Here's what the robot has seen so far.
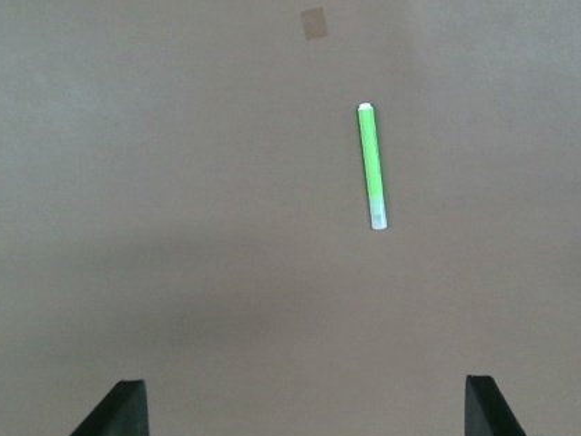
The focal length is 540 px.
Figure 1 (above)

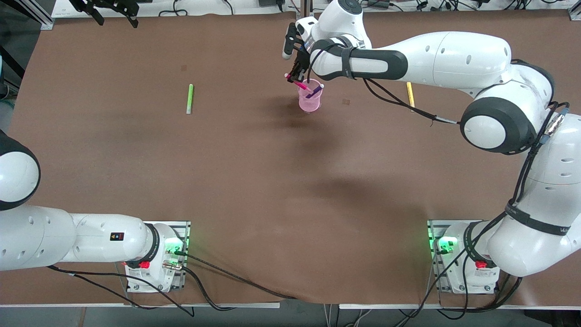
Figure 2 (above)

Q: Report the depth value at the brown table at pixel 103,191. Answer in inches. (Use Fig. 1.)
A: Maybe 23.7 in.
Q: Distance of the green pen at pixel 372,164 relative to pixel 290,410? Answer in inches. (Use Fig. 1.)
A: 11.4 in
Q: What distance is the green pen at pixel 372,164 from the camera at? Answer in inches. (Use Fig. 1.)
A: Around 22.0 in.
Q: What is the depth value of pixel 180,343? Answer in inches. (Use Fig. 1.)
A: The depth is 24.5 in.
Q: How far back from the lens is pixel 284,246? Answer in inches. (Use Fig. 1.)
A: 23.2 in or so.
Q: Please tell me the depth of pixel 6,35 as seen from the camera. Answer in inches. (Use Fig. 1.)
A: About 23.0 in from the camera.
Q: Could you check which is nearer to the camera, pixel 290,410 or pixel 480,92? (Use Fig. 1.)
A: The nearer one is pixel 480,92.
